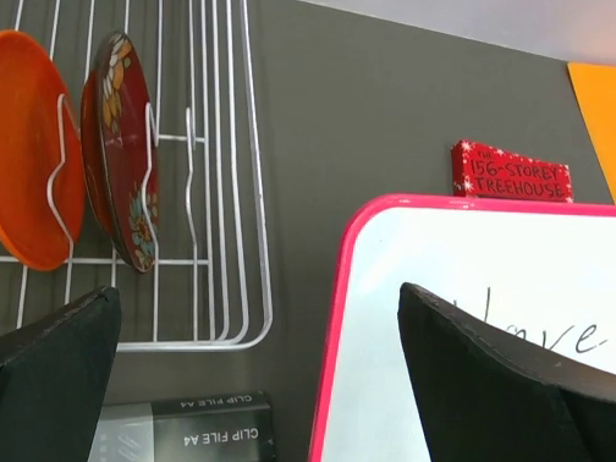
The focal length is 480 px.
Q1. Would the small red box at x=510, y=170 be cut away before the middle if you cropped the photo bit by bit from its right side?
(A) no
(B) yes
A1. (B) yes

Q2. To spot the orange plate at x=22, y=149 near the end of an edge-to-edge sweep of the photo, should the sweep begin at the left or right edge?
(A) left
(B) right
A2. (B) right

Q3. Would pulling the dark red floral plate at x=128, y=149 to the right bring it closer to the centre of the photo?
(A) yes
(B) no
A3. (A) yes

